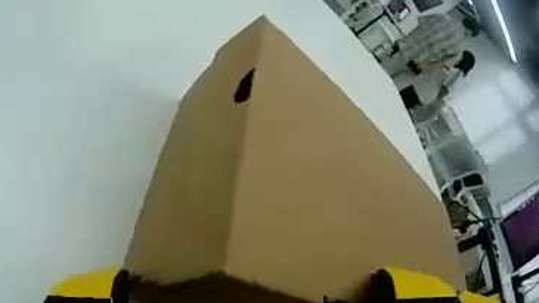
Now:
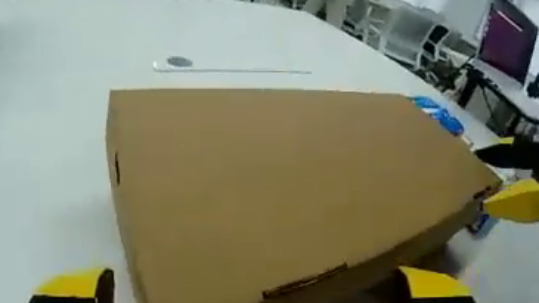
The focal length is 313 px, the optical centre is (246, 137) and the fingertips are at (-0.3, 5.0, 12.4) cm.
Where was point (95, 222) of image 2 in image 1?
[147, 113]
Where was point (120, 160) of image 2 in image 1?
[253, 81]
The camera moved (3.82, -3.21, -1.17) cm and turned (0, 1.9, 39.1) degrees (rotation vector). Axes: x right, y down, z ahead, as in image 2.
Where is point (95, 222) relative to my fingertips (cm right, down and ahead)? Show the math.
In image 1: (147, 113)
Lens distortion: too large to triangulate
Estimated depth ≈ 20.8 cm
Right of the camera ≈ -11.3 cm
Down from the camera ≈ 6.4 cm
From the fingertips = (right, down, depth) - fingertips = (-11.3, 6.4, 20.8) - (-0.3, 5.0, 12.4) = (-11.0, 1.4, 8.4) cm
Between the fingers? no
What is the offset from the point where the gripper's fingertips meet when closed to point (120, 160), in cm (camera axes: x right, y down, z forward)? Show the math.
In image 1: (253, 81)
Lens distortion: small
With the camera's turn undone = (253, 81) rotated by (0, -1.9, -39.1) degrees = (206, 92)
Shift in x = 206 - 120 = 86 px
Pixels from centre = 206 - 246 = -40 px
Depth = (focal length · move right - pixels from centre · move ahead) / shift = (313 · 3.82 - (-40) · (-1.17)) / 86 = (1195.66 - 46.8) / 86 = 1148.86 / 86 = 13.4 cm
Right of the camera ≈ -5.8 cm
Down from the camera ≈ 1.1 cm
From the fingertips = (right, down, depth) - fingertips = (-5.8, 1.1, 13.4) - (-0.3, 5.0, 12.4) = (-5.5, -3.9, 1.0) cm
Between the fingers? no
